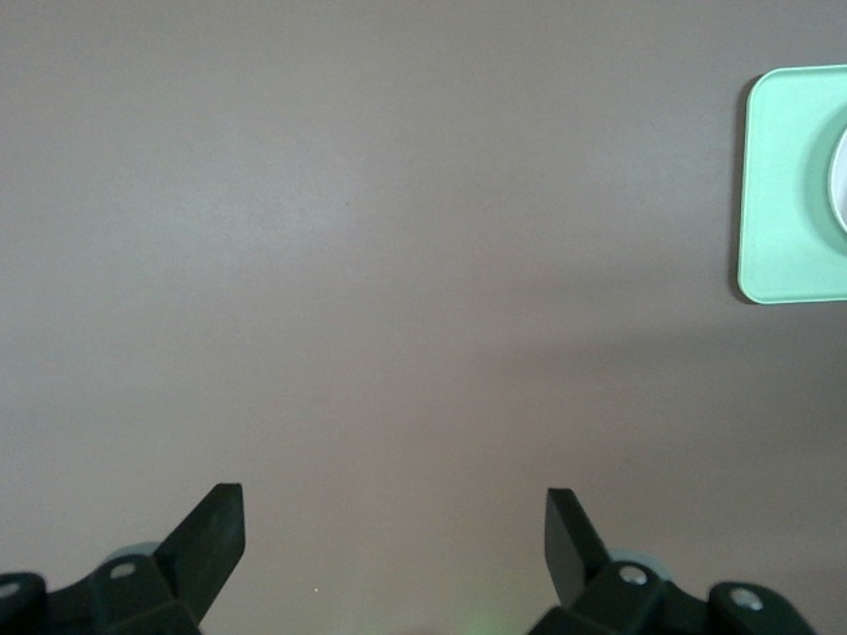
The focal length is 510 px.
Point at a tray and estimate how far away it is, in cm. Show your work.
Location: (792, 245)
Edges: (792, 69), (792, 302)
Size in pixels = 302 − 69 = 233 px
Real size ≈ 26.6 cm
Depth = focal length × real size / size in pixels = 510 × 26.6 / 233 = 58.2 cm
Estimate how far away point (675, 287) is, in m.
0.618
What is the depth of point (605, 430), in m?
0.647
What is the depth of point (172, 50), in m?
0.576
